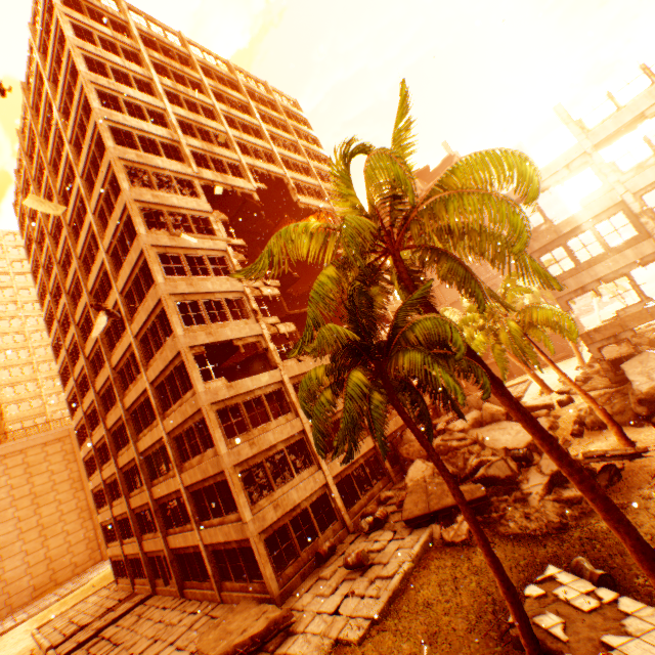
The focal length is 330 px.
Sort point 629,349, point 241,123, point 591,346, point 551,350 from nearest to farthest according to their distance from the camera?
point 551,350 < point 591,346 < point 629,349 < point 241,123

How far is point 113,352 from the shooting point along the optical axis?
2250 cm

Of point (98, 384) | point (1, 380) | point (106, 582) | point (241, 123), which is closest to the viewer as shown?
point (98, 384)

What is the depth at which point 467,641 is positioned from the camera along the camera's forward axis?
8281 millimetres

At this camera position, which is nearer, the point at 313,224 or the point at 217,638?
the point at 313,224

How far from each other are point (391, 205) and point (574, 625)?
10.3 m

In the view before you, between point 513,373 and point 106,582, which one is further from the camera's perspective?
point 513,373

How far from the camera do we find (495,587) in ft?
31.0

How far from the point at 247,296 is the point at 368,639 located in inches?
647

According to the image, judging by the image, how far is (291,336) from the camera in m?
37.1

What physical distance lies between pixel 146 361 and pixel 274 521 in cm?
1138

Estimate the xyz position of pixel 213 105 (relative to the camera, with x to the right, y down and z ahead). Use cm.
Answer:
(-966, -1875, 2772)

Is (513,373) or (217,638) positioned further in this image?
(513,373)

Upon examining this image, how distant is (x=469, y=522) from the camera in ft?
21.8

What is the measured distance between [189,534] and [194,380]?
9.23 metres

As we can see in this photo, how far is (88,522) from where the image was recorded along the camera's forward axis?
144ft

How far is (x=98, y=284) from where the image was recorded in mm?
22656

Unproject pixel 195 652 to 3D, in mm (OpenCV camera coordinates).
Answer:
(-5129, 12674, 12773)

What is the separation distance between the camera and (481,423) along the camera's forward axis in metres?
21.8

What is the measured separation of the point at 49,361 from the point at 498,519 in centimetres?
7074

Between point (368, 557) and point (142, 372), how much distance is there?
15322mm

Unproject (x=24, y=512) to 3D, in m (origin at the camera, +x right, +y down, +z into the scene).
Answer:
(-37.61, 22.90, 40.59)

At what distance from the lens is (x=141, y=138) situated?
21.6 meters
